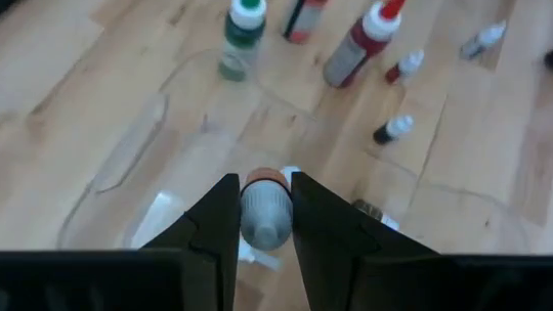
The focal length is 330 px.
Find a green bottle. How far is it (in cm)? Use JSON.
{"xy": [246, 17], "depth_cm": 25.6}
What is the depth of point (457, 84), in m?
0.378
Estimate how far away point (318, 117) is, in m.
0.340
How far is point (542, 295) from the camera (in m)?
0.036
